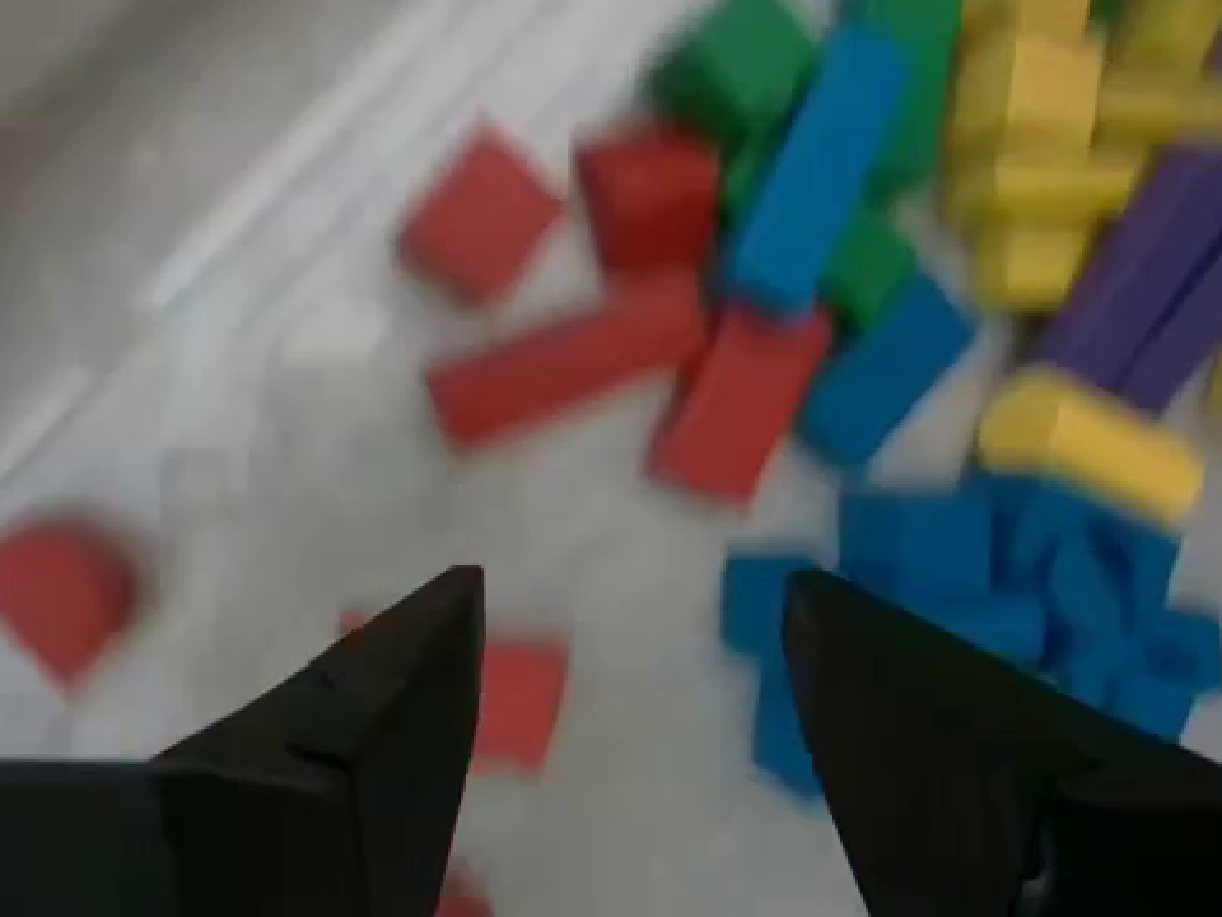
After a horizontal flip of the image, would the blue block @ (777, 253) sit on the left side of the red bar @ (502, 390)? yes
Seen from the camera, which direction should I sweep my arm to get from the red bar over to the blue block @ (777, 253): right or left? right
